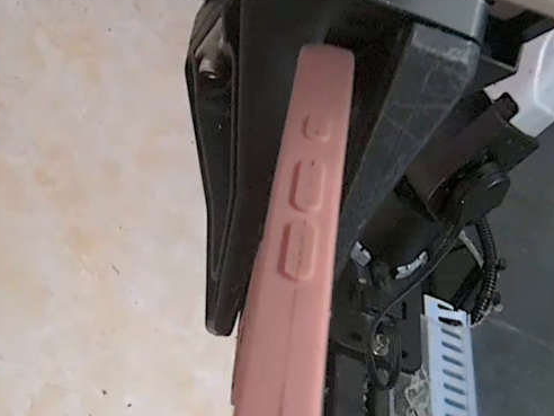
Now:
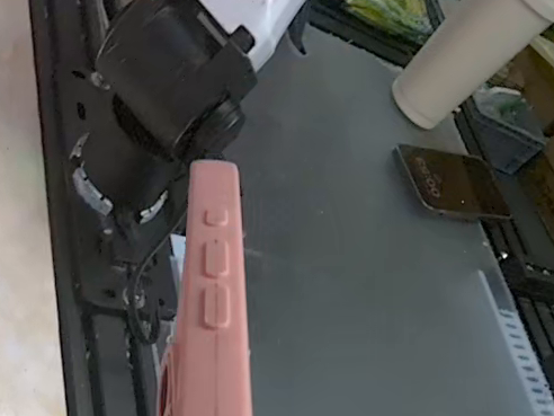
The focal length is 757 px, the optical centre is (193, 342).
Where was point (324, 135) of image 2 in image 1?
out of view
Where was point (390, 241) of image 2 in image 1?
out of view
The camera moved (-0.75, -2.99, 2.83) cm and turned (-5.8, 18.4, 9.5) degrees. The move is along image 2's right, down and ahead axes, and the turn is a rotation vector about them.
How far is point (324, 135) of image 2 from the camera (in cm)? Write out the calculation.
Same point in image 1: out of view, so can't triangulate
Depth by eye ≈ 73.5 cm
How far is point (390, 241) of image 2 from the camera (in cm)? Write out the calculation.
Same point in image 1: out of view, so can't triangulate
Depth by eye ≈ 70.9 cm
